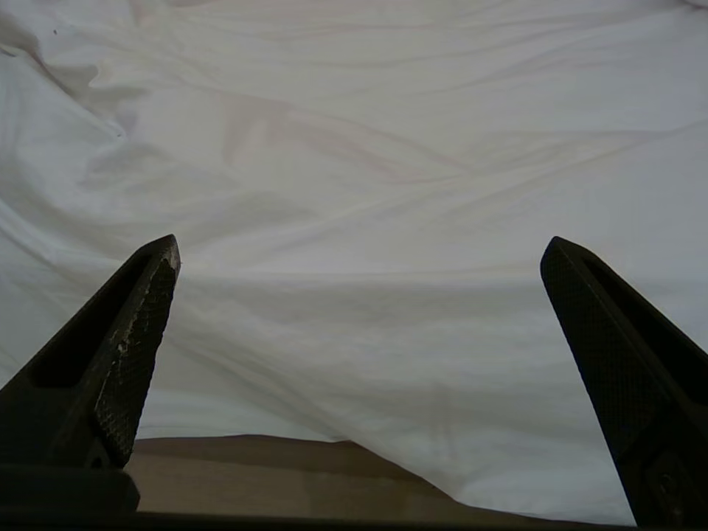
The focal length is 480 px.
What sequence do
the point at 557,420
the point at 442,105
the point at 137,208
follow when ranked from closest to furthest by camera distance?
the point at 557,420 < the point at 137,208 < the point at 442,105

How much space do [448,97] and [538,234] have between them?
20.0cm

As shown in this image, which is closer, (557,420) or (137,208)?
(557,420)

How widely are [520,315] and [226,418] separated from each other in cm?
34.3

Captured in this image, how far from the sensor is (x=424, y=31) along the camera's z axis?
54.9 cm

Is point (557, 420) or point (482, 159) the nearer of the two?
point (557, 420)

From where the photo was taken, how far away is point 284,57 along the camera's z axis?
1.664ft

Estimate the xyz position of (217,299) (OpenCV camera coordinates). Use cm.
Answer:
(-10.1, 2.6, 35.1)

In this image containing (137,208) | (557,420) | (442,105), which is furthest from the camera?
(442,105)

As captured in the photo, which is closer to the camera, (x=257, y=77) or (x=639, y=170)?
(x=639, y=170)

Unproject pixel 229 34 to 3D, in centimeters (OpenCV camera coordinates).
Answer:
(-13.6, -25.3, 51.9)

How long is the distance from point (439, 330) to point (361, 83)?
0.286m

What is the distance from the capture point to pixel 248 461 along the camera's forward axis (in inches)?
29.60

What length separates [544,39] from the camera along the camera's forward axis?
0.514m

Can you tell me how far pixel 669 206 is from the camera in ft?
1.095

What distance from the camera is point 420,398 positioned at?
0.325 metres

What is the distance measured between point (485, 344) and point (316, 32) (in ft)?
1.343

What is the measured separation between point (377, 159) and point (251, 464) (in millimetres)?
558

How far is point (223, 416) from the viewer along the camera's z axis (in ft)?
1.681

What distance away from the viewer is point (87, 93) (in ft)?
1.347

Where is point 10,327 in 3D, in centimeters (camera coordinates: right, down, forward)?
(-38.6, 7.0, 51.0)

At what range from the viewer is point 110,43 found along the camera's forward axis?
43.5cm

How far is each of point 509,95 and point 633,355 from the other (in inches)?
16.76
